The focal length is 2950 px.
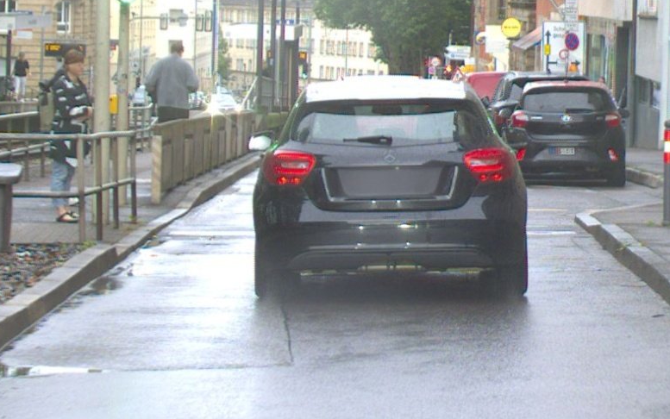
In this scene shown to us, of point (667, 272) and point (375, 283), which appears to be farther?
point (667, 272)

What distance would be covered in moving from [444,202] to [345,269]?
2.41ft

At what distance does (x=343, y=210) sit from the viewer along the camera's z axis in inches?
720

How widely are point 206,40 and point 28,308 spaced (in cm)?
2484

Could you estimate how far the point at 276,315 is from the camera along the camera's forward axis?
18.4m

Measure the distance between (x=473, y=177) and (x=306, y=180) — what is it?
104 centimetres

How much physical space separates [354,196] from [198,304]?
1.28 m

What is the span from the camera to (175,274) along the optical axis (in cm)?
2206

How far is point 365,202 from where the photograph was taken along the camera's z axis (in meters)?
18.1

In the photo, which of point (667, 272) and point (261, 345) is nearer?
point (261, 345)

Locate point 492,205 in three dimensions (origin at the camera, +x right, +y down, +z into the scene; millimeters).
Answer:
(981, -23, 18316)

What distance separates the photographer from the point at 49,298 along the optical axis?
18.5 meters

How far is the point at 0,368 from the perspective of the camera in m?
14.8

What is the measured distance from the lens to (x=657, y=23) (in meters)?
76.6

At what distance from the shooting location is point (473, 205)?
18.3 metres

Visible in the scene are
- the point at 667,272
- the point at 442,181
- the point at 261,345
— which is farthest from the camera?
the point at 667,272

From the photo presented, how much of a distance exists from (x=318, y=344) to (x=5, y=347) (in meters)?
3.55

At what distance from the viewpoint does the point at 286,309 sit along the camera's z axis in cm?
1839

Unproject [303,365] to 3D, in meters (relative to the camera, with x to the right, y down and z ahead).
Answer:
(-0.16, 0.79, 15.27)

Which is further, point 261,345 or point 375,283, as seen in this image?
point 375,283

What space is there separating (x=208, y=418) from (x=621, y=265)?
998 centimetres

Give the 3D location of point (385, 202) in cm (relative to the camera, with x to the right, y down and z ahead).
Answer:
(31, -5, 1821)

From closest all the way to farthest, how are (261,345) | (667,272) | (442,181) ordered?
(261,345) → (442,181) → (667,272)
